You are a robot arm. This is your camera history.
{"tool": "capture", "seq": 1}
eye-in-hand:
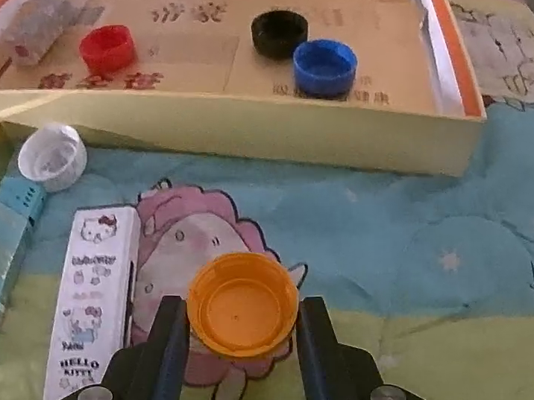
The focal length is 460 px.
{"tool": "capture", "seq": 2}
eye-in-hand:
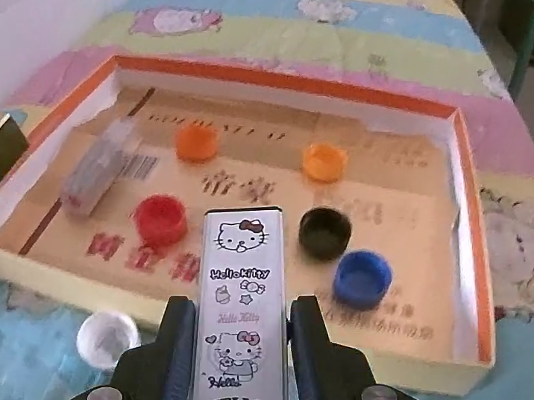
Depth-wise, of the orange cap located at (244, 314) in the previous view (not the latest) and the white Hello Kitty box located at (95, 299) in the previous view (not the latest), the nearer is the orange cap.
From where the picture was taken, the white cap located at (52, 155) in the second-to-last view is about 19.1 centimetres away.
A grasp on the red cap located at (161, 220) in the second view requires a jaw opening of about 3.0 centimetres.
